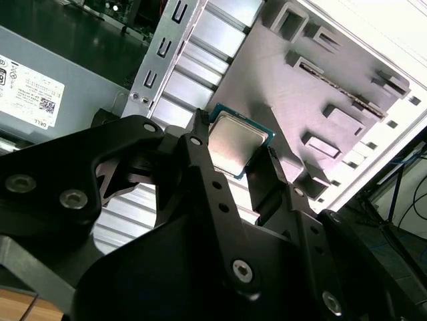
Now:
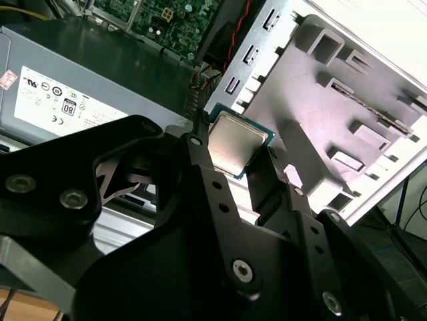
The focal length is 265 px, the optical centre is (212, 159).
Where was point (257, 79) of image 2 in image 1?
[225, 60]
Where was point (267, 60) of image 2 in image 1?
[232, 39]
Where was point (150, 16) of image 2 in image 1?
out of view
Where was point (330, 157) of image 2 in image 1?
[304, 143]
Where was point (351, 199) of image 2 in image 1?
[326, 187]
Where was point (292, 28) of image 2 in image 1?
[258, 5]
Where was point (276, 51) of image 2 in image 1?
[244, 31]
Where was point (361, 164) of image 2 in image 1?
[337, 150]
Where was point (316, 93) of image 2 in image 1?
[287, 75]
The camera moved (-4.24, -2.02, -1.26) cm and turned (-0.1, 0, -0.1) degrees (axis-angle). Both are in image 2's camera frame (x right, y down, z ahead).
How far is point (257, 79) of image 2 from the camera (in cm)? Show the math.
Same point in image 1: (225, 60)
Lens distortion: small
Corrected for the turn = (225, 60) rotated by (0.1, 0, 0.1) degrees = (225, 59)
Shift in x = 225 - 257 = -32 px
Pixels from centre = 225 - 212 = 13 px
Depth = (focal length * move right - pixels from centre * move ahead) / shift = (265 * (-4.24) - 13 * (-1.26)) / (-32) = (-1123.6 - (-16.38)) / (-32) = -1107.22 / (-32) = 34.6 cm
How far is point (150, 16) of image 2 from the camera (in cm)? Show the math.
Same point in image 1: out of view, so can't triangulate
Depth by eye ~ 28.9 cm
